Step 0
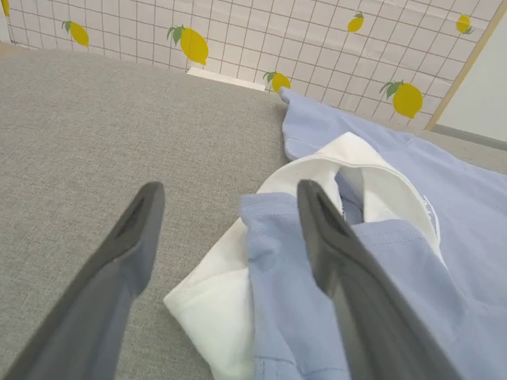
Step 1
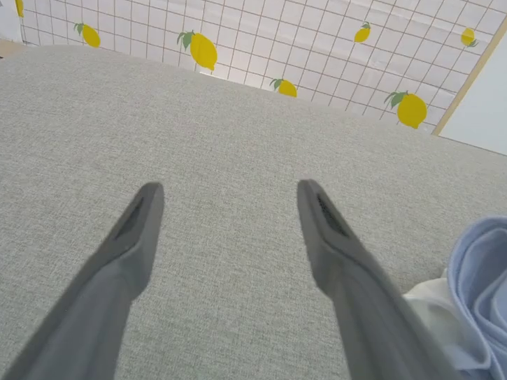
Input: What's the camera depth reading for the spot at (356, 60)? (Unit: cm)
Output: 89
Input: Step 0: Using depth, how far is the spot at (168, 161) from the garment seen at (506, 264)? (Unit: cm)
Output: 29
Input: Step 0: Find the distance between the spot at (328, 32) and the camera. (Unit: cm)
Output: 84
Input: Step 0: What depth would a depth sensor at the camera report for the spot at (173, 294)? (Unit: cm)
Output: 19
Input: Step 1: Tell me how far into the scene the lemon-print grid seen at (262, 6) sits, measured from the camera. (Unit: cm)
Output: 83
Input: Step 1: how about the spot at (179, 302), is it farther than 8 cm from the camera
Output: Yes
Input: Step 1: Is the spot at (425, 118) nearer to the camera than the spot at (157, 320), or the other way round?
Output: spot at (157, 320)
